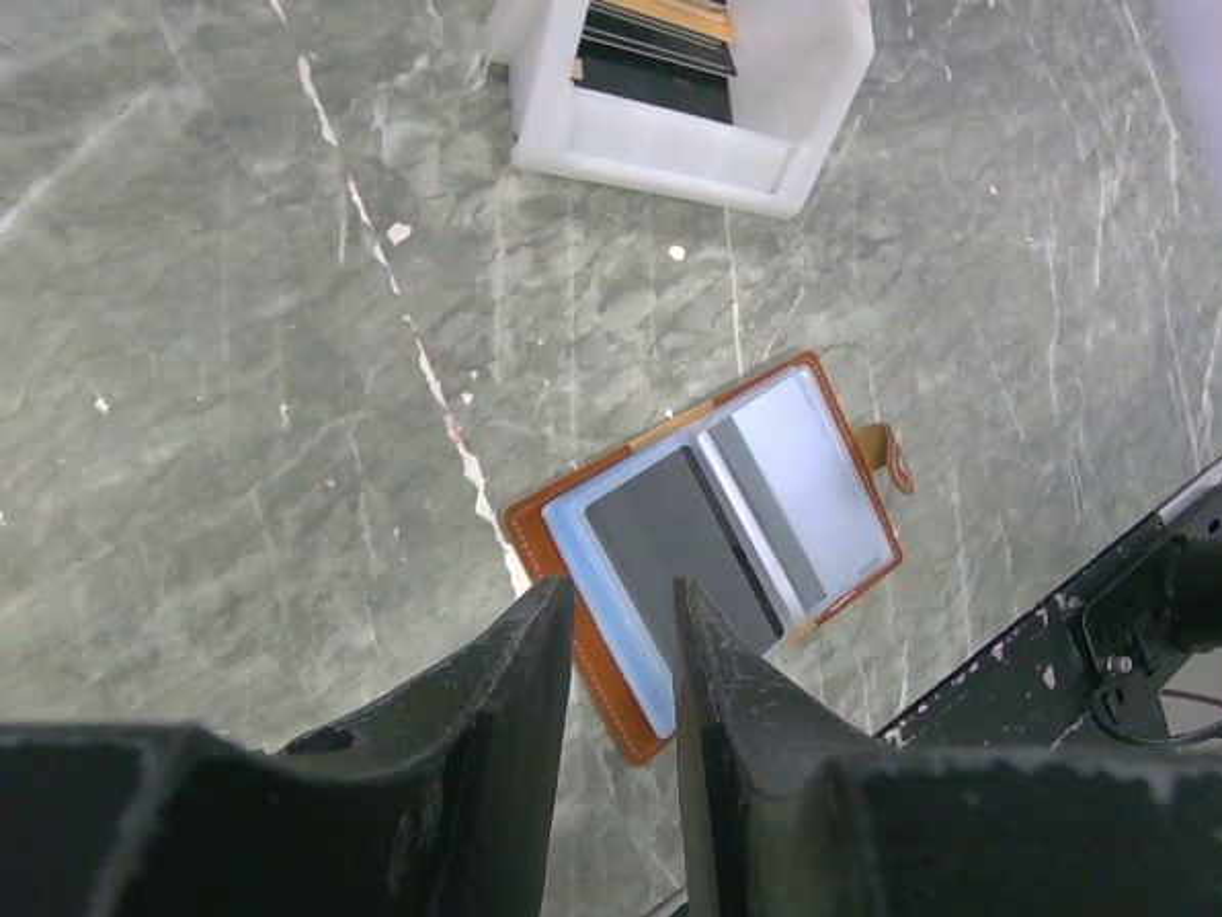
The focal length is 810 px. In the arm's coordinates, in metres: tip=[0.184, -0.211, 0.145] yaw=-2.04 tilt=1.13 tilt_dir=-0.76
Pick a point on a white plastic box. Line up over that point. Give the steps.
White plastic box: at (804, 56)
Going straight down, the gripper lands at: (449, 617)
Gap right in the picture ≈ 0.108 m
Gap up in the picture ≈ 0.210 m
Picture right, in the arm's axes = (cos(yaw), sin(yaw)) = (cos(-2.04), sin(-2.04)) = (-0.452, -0.892)
Picture up, in the arm's axes = (-sin(yaw), cos(yaw)) = (0.892, -0.452)
Move = gap right × picture right + gap up × picture up = 0.108 × (-0.452, -0.892) + 0.210 × (0.892, -0.452) = (0.139, -0.191) m
Goal = tip + move = (0.184, -0.211) + (0.139, -0.191) = (0.323, -0.402) m
Distance to move = √(0.139² + (-0.191)²) = 0.236 m
Lined up before moving (within 0.02 m)? 0.236 ≥ 0.02, so no
